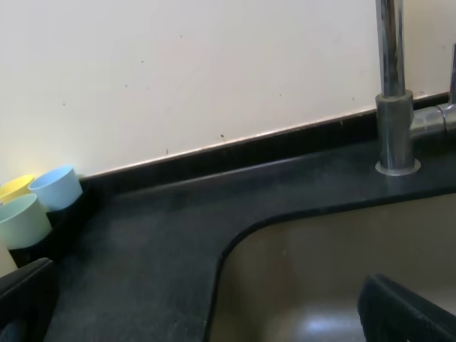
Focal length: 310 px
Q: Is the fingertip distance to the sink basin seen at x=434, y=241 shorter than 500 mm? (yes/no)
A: yes
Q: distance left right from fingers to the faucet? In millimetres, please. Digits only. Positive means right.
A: +218
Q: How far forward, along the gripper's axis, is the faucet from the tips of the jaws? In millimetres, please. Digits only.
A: 267
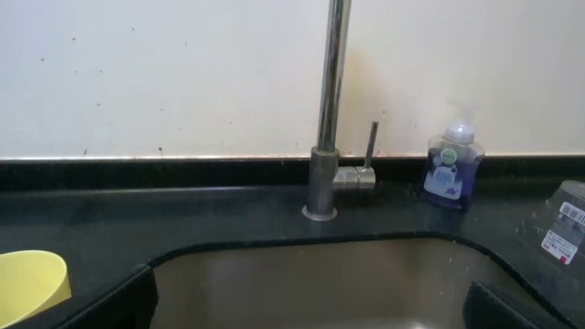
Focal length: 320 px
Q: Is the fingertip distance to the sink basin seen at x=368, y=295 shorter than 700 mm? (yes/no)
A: yes
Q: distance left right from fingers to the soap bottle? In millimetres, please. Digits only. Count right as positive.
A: +207
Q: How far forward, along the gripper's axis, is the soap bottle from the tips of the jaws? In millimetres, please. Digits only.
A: 363
